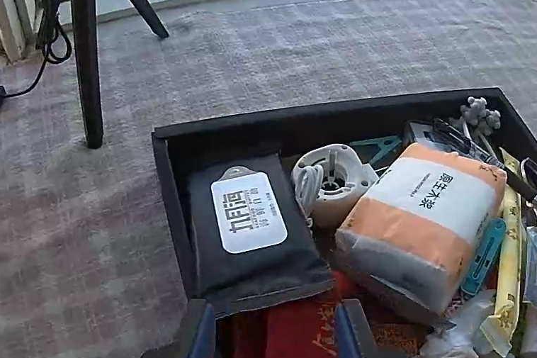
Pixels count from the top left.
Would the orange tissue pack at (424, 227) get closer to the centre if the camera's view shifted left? No
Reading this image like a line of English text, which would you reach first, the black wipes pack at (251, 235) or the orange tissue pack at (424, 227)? The black wipes pack
